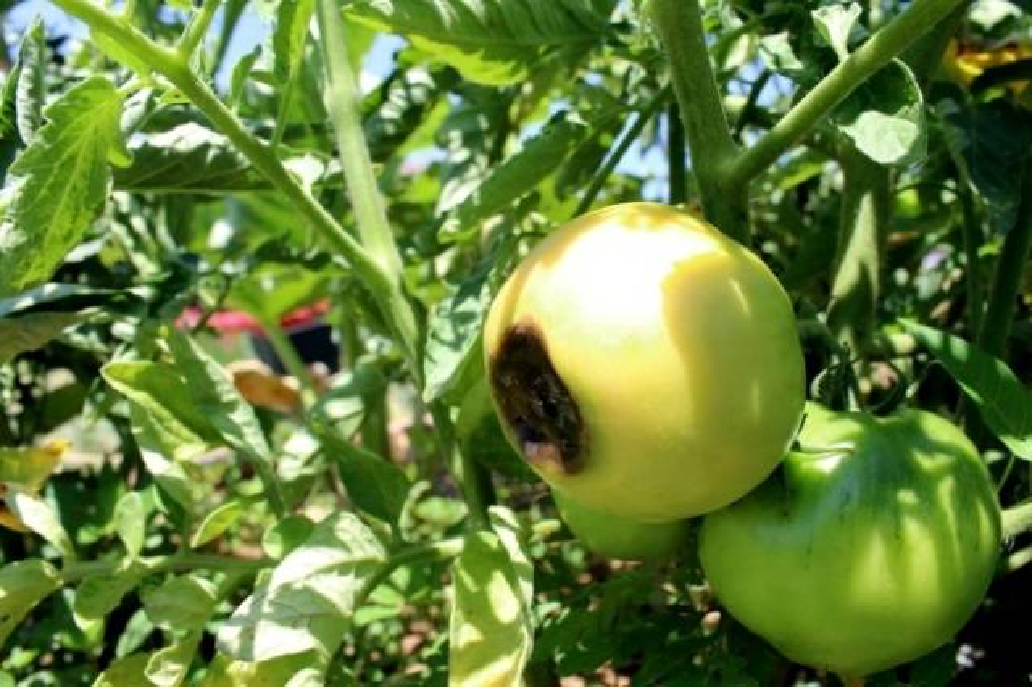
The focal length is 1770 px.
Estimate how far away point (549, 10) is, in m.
0.51
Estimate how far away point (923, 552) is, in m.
0.43
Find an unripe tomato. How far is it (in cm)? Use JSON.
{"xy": [645, 362], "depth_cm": 39.3}
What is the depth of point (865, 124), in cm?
41.2
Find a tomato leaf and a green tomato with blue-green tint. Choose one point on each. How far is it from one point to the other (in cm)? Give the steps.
Tomato leaf: pixel (307, 594), depth ≈ 44.9 cm
Green tomato with blue-green tint: pixel (858, 541), depth ≈ 42.8 cm
Offset across the image ≈ 13.7 cm
Depth offset = 44.9 - 42.8 = 2.1 cm
Straight-line distance = √(offset across the image² + depth offset²) = √(13.7² + 2.1²) = 13.9 cm
